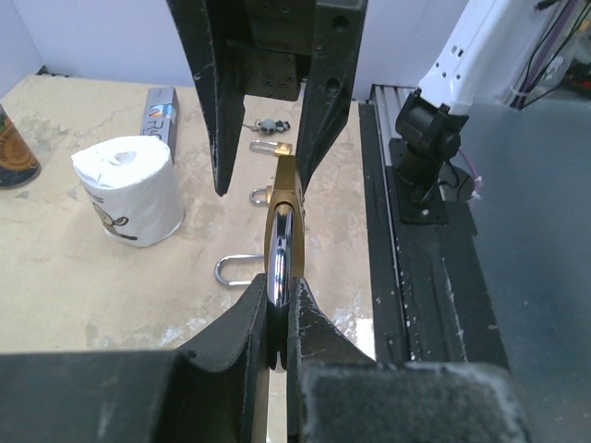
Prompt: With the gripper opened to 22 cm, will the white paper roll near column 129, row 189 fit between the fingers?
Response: yes

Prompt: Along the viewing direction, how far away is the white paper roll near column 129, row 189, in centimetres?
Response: 41.5

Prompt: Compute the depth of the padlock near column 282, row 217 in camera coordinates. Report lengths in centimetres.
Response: 13.8

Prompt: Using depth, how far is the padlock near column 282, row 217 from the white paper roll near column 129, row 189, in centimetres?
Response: 33.8

